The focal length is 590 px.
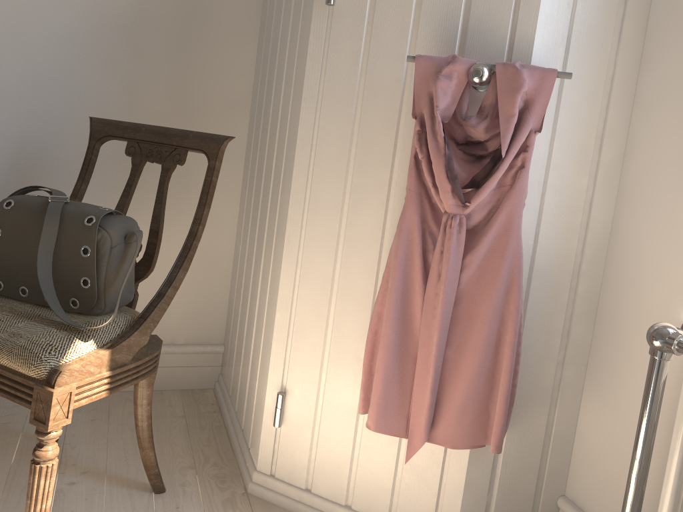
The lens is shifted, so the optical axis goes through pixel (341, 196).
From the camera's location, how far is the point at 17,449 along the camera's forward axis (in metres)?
1.56

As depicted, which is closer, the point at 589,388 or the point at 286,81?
the point at 589,388

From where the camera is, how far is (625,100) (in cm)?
129

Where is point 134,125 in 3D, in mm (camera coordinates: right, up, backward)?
(-552, 190, -1569)

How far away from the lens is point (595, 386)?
4.35 ft

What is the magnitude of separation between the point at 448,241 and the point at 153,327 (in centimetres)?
66

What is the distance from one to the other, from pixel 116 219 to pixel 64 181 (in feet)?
2.23

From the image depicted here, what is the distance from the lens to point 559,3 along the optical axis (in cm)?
120

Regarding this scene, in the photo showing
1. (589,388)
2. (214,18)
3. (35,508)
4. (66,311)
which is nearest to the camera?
(35,508)

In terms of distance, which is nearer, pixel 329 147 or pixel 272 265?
pixel 329 147

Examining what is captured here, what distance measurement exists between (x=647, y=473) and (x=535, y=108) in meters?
0.71

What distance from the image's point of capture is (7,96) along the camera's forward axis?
68.1 inches

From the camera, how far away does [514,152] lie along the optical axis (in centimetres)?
118

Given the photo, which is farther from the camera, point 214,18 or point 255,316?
point 214,18

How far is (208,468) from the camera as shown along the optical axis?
1579mm

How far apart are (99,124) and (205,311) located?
0.75 meters

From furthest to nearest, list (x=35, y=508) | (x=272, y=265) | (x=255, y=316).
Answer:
(x=255, y=316)
(x=272, y=265)
(x=35, y=508)

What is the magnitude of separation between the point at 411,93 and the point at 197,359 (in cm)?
125

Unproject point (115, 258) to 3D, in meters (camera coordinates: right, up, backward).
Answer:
(-0.47, -0.13, -1.22)

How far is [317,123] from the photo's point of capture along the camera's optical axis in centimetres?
140

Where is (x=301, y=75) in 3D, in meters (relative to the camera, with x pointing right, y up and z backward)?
(-0.10, 0.29, -1.43)

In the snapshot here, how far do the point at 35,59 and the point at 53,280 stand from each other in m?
0.84

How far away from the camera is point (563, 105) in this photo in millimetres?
1233
